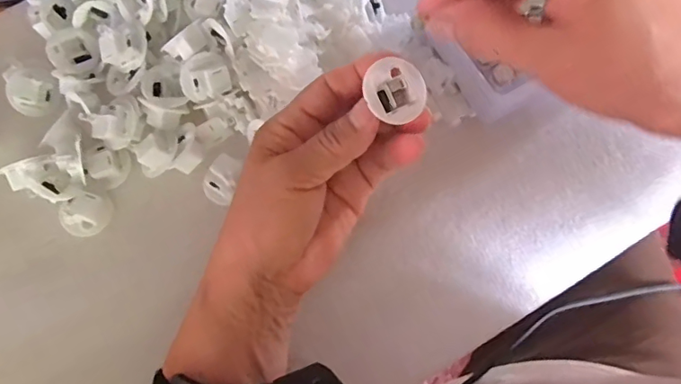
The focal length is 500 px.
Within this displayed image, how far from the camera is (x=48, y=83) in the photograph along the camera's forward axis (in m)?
0.332

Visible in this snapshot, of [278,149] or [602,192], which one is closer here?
[278,149]

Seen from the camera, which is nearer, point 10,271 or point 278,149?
point 278,149

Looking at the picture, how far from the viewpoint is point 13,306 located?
0.981 feet

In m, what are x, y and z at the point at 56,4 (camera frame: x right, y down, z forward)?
(-0.201, -0.132, 0.346)

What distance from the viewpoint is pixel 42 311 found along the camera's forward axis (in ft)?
0.992

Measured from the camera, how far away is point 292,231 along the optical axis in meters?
0.249

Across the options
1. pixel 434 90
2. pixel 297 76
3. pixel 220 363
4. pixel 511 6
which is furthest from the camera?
pixel 434 90

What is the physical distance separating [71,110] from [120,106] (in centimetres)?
3.9

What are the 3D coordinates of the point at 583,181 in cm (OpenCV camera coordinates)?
(15.3, -0.7, 32.6)

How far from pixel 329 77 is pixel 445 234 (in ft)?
0.396

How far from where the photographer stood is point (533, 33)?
0.654 feet

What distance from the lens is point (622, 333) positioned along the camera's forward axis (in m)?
0.419

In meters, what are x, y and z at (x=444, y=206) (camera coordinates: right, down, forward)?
(0.065, 0.009, 0.318)

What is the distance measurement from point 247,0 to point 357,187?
0.138 meters

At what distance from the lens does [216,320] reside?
0.250 metres

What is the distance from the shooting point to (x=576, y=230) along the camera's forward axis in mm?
324

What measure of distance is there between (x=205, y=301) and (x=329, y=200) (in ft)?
0.274

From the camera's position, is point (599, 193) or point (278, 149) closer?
point (278, 149)

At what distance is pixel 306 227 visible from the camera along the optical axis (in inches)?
10.09

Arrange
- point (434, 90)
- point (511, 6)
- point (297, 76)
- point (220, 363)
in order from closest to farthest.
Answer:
point (511, 6) < point (220, 363) < point (297, 76) < point (434, 90)

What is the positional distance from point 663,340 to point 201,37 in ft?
1.387

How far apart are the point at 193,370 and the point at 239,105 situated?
16.2 cm
